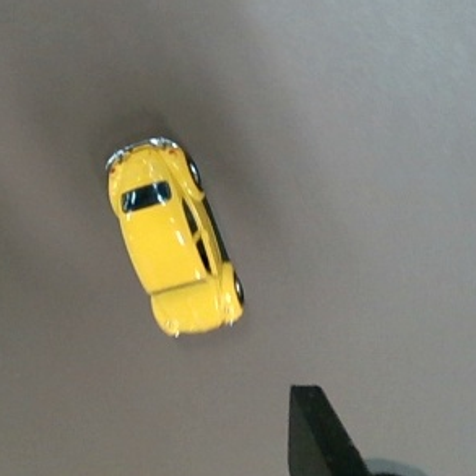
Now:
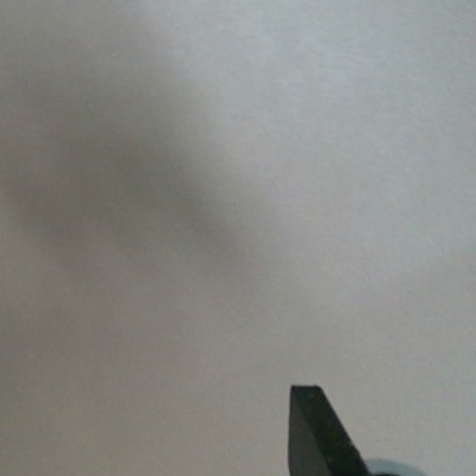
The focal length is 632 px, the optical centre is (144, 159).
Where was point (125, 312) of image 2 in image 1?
[312, 254]
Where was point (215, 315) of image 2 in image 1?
[412, 269]
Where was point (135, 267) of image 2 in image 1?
[332, 207]
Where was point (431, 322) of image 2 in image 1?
out of view
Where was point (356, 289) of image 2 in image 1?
out of view
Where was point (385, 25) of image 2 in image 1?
out of view
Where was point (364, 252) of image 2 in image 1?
out of view
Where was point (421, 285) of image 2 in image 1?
out of view
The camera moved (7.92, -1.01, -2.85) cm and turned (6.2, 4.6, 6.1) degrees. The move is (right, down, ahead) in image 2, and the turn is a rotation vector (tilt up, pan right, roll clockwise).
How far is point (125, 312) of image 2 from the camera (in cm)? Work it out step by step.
Match in image 1: (312, 254)
Lens distortion: small
Corrected for the turn = (312, 254) rotated by (-6.2, -4.6, -6.1) degrees = (274, 307)
Shift in x = 274 - 125 = 149 px
Pixels from centre = 274 - 144 = 130 px
Depth = (focal length * move right - pixels from centre * move ahead) / shift = (632 * 7.92 - 130 * (-2.85)) / 149 = (5005.44 - (-370.5)) / 149 = 5375.94 / 149 = 36.1 cm
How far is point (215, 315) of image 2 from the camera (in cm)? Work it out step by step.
Match in image 1: (412, 269)
Lens distortion: small
Corrected for the turn = (412, 269) rotated by (-6.2, -4.6, -6.1) degrees = (373, 310)
Shift in x = 373 - 215 = 158 px
Pixels from centre = 373 - 144 = 229 px
Depth = (focal length * move right - pixels from centre * move ahead) / shift = (632 * 7.92 - 229 * (-2.85)) / 158 = (5005.44 - (-652.65)) / 158 = 5658.09 / 158 = 35.8 cm
